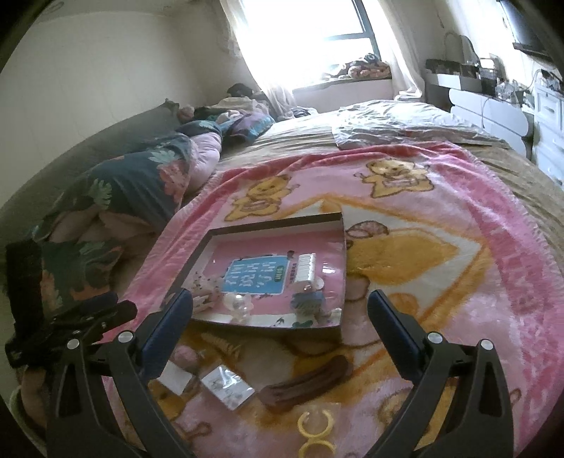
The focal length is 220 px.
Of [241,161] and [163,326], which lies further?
[241,161]

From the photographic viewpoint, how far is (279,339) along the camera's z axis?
265 mm

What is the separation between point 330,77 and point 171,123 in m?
2.013

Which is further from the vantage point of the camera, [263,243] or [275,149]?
[275,149]

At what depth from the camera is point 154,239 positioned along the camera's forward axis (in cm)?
67.2

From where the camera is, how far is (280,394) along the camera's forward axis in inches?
7.57

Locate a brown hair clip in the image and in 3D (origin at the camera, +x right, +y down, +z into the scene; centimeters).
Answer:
(305, 382), at (2.9, 17.1, 20.1)

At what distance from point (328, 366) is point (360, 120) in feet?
3.828

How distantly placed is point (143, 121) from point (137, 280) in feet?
5.602

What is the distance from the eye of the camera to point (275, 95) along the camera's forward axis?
2.273 meters

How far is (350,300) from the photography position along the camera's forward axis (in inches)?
11.15

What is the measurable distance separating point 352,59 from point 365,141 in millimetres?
2438

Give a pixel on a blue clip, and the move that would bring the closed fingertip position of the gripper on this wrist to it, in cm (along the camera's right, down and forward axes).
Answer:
(307,303), offset (3.4, 5.7, 13.9)

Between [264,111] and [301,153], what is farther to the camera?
[264,111]

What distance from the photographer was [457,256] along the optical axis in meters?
0.257

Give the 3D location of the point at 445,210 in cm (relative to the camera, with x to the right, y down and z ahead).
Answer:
(32.9, -4.2, 33.8)

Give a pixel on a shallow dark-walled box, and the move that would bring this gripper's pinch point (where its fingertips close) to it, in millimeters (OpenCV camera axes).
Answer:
(261, 226), offset (-39, -47, 319)

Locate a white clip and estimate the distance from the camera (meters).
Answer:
(305, 268), 0.301 meters

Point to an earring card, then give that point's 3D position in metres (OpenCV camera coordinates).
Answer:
[227,386], at (-0.063, 0.189, 0.209)

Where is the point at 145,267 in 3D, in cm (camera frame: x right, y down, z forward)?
(-37.2, 10.0, 51.2)

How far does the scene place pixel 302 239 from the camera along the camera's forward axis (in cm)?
41.3

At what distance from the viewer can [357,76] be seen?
2.038 metres
